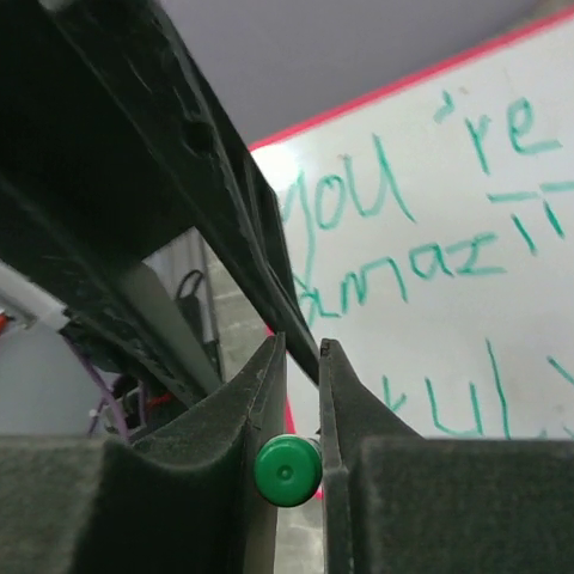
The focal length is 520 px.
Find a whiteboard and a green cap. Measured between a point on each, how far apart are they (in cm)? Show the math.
Whiteboard: at (551, 215), depth: about 33.0 cm
Green cap: at (287, 463), depth: about 8.5 cm
Difference in the image plane: about 16.8 cm
Depth difference = 33.0 - 8.5 = 24.5 cm
Straight-line distance = sqrt(difference in the image plane^2 + depth difference^2) = sqrt(16.8^2 + 24.5^2) = 29.7 cm
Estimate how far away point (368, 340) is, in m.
0.369
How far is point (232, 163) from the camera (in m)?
0.158
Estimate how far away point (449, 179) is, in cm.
35.7
